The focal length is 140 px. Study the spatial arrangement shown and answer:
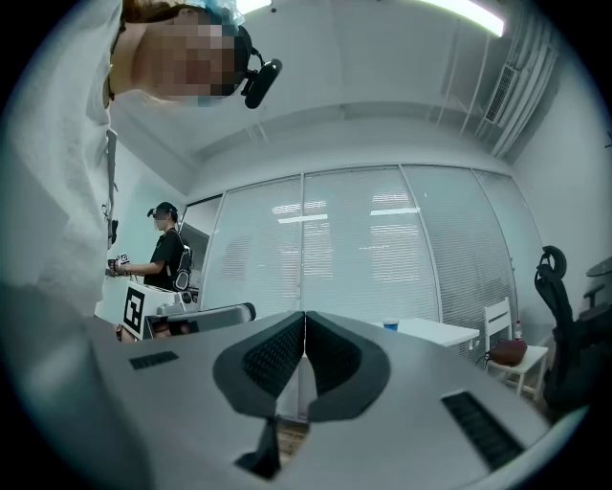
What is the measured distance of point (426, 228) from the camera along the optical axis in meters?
1.048

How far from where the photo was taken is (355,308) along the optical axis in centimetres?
98.7

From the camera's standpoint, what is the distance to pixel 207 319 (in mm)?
131

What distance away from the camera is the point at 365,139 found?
163.1cm

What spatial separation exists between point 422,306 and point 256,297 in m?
1.371

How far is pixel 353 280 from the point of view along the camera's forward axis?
1.071 m

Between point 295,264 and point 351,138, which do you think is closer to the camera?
point 295,264

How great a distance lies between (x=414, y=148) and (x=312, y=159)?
137.5 centimetres

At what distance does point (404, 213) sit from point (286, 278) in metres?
1.234

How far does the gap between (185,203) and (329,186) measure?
7.775ft

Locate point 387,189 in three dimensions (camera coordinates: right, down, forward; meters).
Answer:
(0.856, -0.501, 1.298)

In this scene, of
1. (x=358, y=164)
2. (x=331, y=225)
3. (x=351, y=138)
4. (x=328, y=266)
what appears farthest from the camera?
(x=351, y=138)

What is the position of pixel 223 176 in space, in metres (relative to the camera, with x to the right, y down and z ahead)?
(-1.299, -1.003, 2.018)

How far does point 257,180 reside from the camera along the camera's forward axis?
5.639 ft

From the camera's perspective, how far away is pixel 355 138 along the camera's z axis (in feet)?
5.501

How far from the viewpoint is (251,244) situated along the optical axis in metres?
1.400

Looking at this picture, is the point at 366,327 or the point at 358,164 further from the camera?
the point at 358,164

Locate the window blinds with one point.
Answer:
(363, 257)
